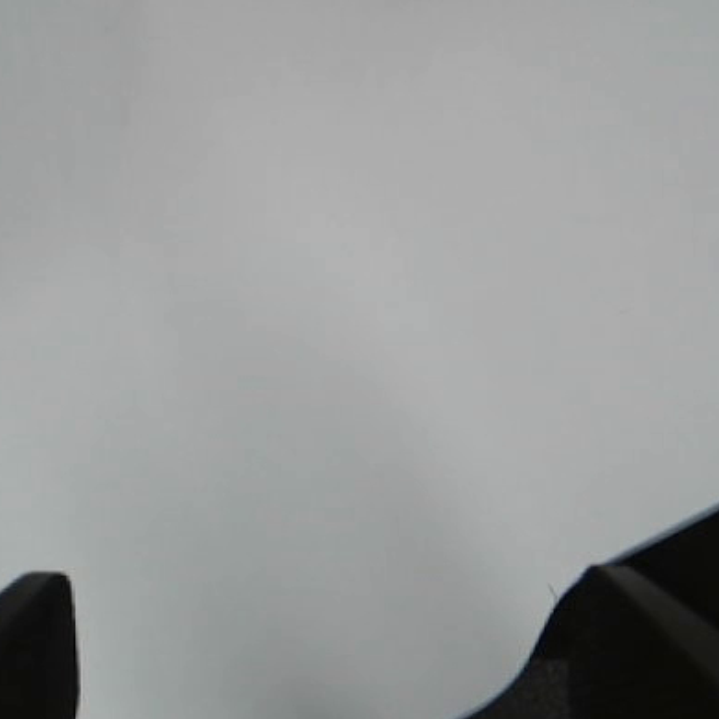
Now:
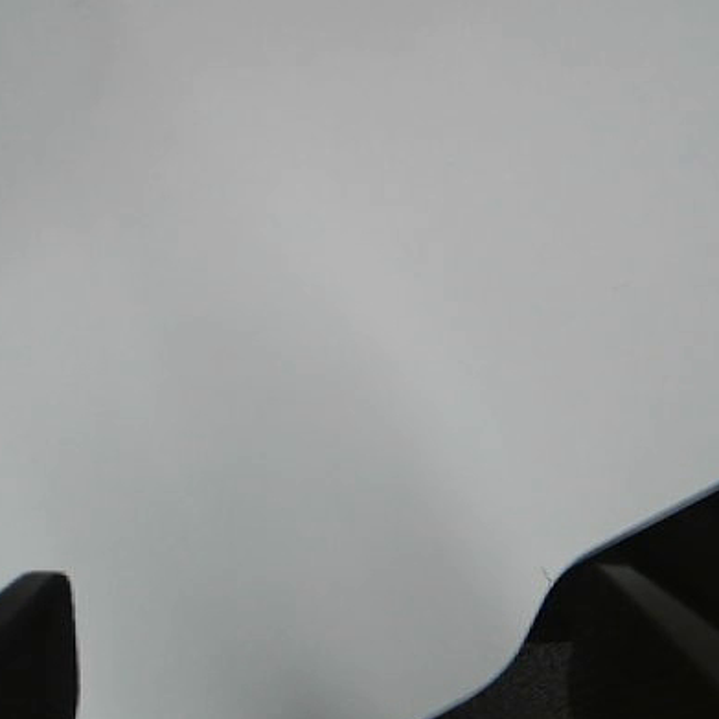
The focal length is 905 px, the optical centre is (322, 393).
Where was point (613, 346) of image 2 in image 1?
[620, 369]
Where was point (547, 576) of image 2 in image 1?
[553, 592]
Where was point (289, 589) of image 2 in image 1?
[303, 601]
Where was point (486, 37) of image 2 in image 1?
[500, 68]
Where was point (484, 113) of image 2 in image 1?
[497, 141]
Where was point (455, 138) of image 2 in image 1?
[468, 166]
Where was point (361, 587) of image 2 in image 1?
[373, 600]
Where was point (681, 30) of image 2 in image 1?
[690, 62]
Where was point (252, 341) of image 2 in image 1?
[271, 360]
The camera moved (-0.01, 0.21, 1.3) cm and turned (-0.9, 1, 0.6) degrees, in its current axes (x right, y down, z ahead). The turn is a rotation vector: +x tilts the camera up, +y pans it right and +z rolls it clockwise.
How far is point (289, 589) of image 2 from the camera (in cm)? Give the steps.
Same point in image 1: (303, 601)
Lens distortion: small
Without the rotation = (303, 601) rotated by (0.9, -1, -0.6) degrees = (289, 586)
Disparity in y = 586 - 589 = -3 px, too small to triangulate
Depth ≈ 33.9 cm
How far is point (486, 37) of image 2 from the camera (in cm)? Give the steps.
Same point in image 1: (500, 68)
Lens distortion: small
Without the rotation = (500, 68) rotated by (0.9, -1, -0.6) degrees = (481, 51)
Disparity in y = 51 - 37 = 14 px
Pixels from centre = 51 - 393 = -342 px
Depth = (focal length · move down - pixels from centre · move ahead) / disparity = (905 · 0.21 - (-342) · 1.3) / 14 = (190.05 - (-444.6)) / 14 = 634.65 / 14 = 45.3 cm
